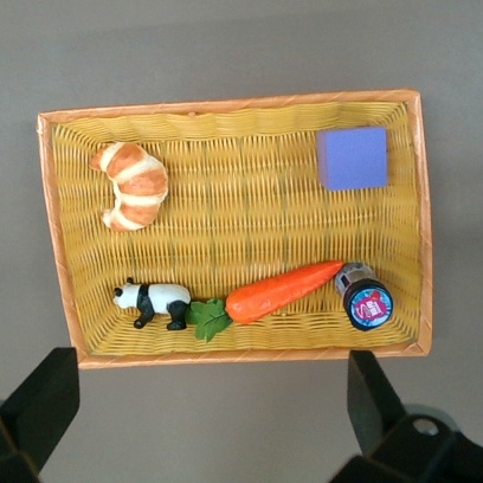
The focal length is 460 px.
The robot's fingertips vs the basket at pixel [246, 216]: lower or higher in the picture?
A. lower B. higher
A
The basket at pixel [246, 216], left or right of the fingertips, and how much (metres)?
0.016 metres to the right
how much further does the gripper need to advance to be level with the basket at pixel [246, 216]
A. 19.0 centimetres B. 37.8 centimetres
B
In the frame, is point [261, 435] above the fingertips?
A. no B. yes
A
